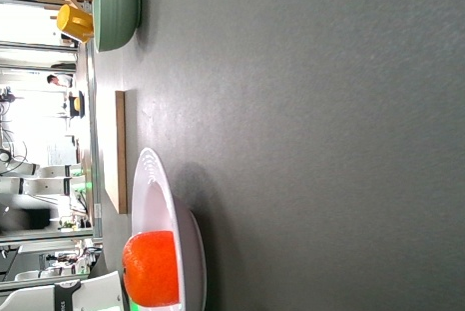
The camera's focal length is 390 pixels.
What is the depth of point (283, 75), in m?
0.189
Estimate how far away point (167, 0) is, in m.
0.389
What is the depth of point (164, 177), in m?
0.280
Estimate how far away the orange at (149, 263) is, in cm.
32.1
